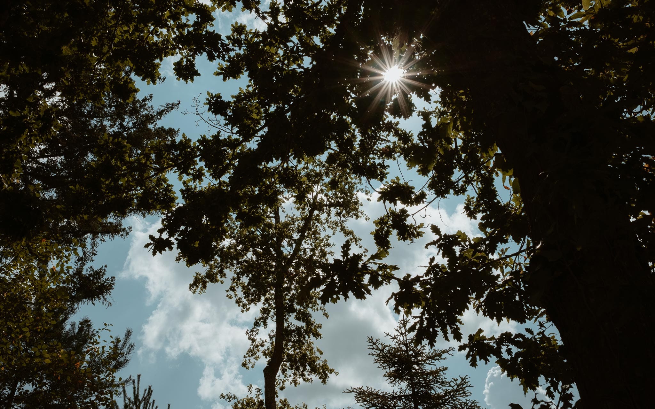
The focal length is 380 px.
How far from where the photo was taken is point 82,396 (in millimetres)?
9117

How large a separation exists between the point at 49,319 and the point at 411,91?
10.0 meters

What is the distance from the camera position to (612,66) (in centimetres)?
389

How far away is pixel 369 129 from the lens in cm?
686

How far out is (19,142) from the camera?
5648 mm

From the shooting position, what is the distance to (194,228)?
522 cm

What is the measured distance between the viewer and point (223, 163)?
669 centimetres

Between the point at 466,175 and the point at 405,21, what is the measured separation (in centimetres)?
258

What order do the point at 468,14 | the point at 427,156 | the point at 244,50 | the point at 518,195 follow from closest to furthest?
the point at 468,14
the point at 518,195
the point at 427,156
the point at 244,50

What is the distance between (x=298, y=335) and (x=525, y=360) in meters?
14.7

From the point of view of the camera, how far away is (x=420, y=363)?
909 centimetres

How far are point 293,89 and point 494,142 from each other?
15.7ft

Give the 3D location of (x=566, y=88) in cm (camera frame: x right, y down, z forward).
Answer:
(165, -80, 265)

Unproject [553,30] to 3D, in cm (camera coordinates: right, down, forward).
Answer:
(229, -177, 390)

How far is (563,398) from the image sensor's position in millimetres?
3125

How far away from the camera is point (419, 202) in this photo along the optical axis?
713cm

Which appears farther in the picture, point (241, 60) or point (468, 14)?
point (241, 60)

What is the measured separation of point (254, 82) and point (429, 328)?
4.68 metres

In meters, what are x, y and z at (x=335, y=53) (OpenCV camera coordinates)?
(0.13, -2.25, 5.73)

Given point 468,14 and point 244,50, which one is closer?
point 468,14

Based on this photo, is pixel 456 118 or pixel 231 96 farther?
pixel 231 96

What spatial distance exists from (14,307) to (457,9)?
1074 cm

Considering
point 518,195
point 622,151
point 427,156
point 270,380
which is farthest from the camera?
point 270,380
